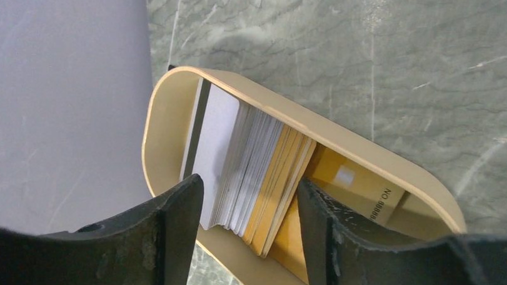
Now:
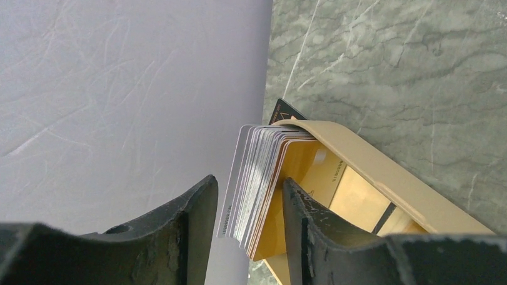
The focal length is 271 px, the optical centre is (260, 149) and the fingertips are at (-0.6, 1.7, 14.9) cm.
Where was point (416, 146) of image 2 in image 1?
[287, 75]
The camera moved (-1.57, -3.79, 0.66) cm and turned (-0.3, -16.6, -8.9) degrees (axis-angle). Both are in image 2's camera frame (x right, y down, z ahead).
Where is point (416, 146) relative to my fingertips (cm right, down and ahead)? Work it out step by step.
Match in image 1: (287, 75)
Lens distortion: small
Corrected for the turn = (287, 75) rotated by (0.3, 16.6, 8.9) degrees = (384, 79)
Shift in y = 79 - 146 = -67 px
Pixels from centre = 79 - 149 = -70 px
Depth = (focal length * move down - pixels from centre * move ahead) / shift = (271 * (-3.79) - (-70) * 0.66) / (-67) = (-1027.09 - (-46.2)) / (-67) = -980.89 / (-67) = 14.6 cm
Right of the camera: about 8.5 cm
Down from the camera: about -0.1 cm
Offset = (right, down, depth) - fingertips = (8.5, -0.1, 14.6) - (-0.6, 1.7, 14.9) = (9.1, -1.8, -0.3) cm
Would the fingertips close on that exact spot? no
